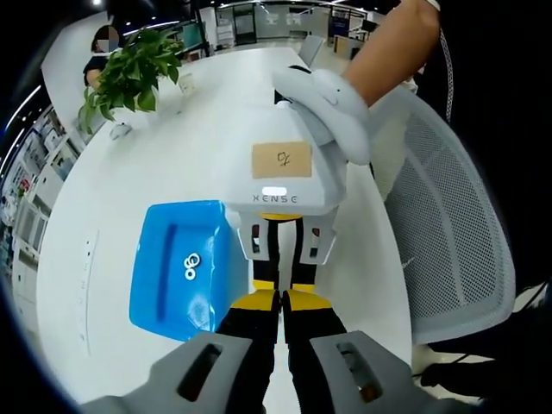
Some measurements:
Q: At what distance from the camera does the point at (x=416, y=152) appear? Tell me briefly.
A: The distance from the camera to the point at (x=416, y=152) is 250 mm.
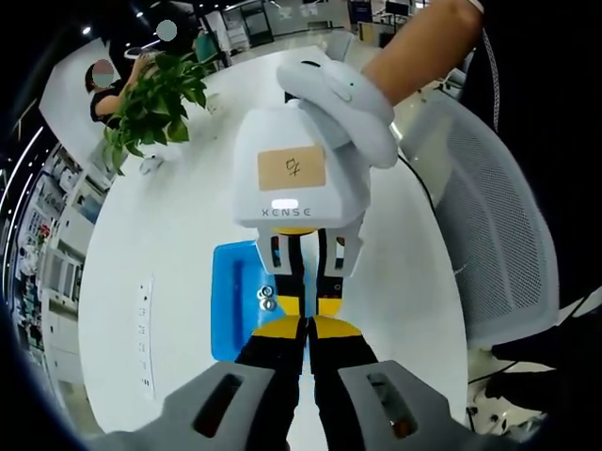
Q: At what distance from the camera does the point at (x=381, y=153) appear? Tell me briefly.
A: The distance from the camera to the point at (x=381, y=153) is 68 mm.
